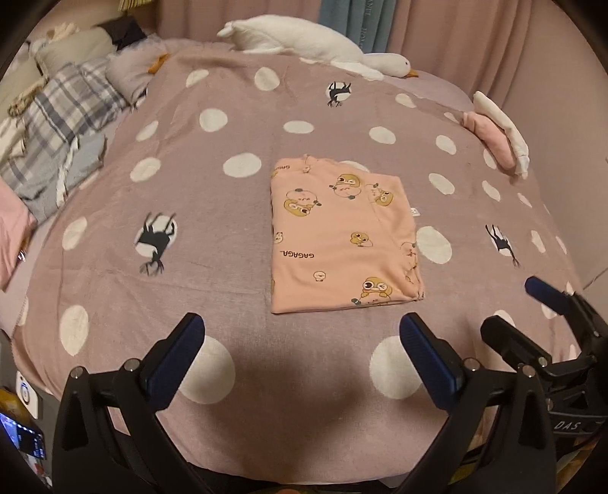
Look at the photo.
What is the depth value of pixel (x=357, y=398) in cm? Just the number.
18.5
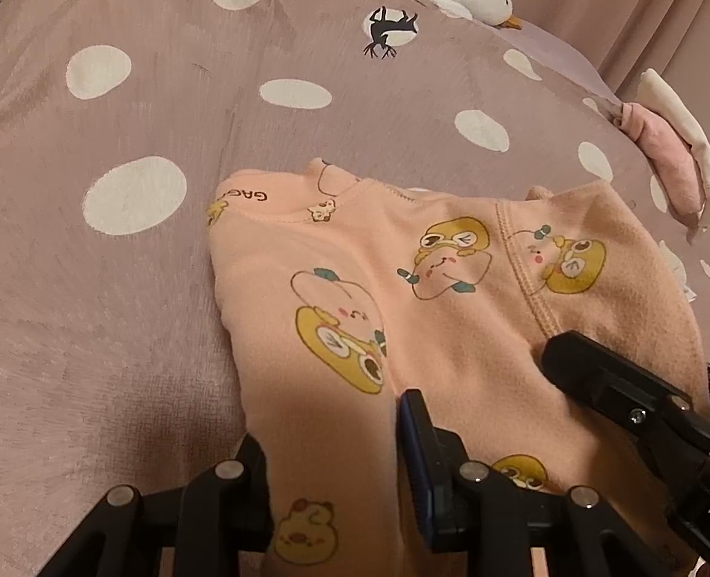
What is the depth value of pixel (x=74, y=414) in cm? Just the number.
11.1
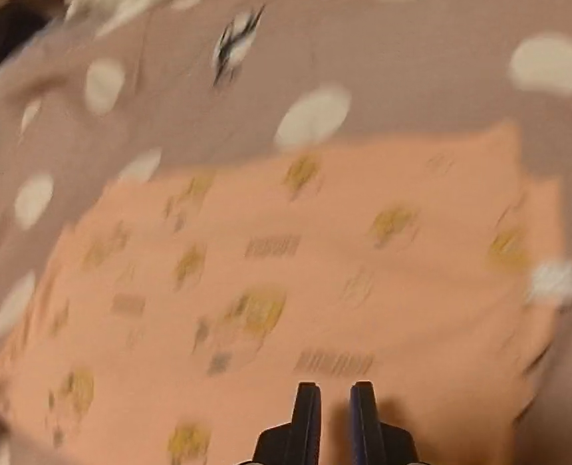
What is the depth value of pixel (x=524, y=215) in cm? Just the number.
18.0
